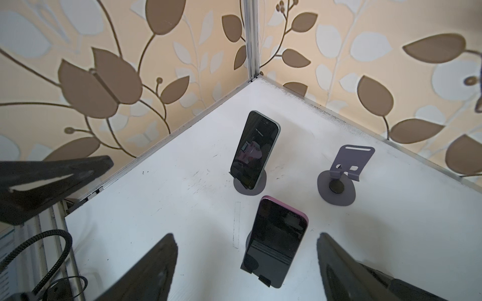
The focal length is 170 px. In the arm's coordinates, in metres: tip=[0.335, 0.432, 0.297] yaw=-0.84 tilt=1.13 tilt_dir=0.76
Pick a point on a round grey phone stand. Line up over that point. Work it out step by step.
Round grey phone stand: at (335, 183)
Where the gripper would land: (255, 272)
Error right in the picture ≈ 0.194 m
Error up in the picture ≈ 0.160 m
Picture right, in the arm's axes = (cos(yaw), sin(yaw)) = (cos(-0.84), sin(-0.84)) = (0.667, -0.745)
Picture up, in the arm's axes = (-sin(yaw), cos(yaw)) = (0.745, 0.667)
Move = error right × picture right + error up × picture up = 0.194 × (0.667, -0.745) + 0.160 × (0.745, 0.667) = (0.249, -0.038) m
New position = tip + move = (0.335, 0.432) + (0.249, -0.038) = (0.584, 0.394) m
Length of the move = √(0.249² + (-0.038)²) = 0.252 m
Already lined up (within 0.02 m)? 0.252 ≥ 0.02, so no
